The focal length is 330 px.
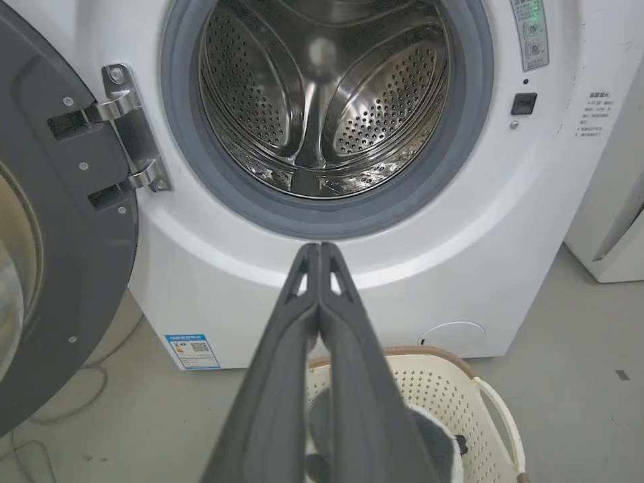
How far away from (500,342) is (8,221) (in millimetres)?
677

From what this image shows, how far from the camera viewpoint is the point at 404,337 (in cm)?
55.4

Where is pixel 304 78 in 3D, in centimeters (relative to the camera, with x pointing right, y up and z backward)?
(-3.7, 33.7, -66.8)

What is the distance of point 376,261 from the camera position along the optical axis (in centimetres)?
47.1

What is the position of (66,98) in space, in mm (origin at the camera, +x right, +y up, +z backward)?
(-219, 122, -271)

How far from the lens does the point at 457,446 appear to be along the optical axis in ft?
1.393

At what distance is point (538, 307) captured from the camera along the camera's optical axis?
714 mm

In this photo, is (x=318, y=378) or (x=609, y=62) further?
(x=318, y=378)

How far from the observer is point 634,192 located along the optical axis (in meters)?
0.613

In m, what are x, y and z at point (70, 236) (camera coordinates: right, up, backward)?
(-0.244, 0.005, -0.315)

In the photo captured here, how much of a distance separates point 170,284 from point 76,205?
0.633 ft

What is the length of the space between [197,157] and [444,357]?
0.430m

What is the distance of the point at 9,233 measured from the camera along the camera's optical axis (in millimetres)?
259

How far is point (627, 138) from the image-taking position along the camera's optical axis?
1.993 feet

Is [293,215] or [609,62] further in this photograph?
[293,215]

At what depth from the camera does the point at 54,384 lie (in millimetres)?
360

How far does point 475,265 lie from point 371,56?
457mm

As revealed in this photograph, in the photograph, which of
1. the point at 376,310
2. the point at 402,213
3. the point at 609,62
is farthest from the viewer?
the point at 376,310

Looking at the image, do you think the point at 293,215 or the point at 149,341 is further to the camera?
the point at 149,341

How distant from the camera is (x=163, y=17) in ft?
0.954

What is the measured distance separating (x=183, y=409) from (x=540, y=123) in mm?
703

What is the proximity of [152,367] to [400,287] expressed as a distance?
0.536 meters

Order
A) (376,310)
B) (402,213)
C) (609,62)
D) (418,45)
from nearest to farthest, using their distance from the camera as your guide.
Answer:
(609,62) → (402,213) → (376,310) → (418,45)
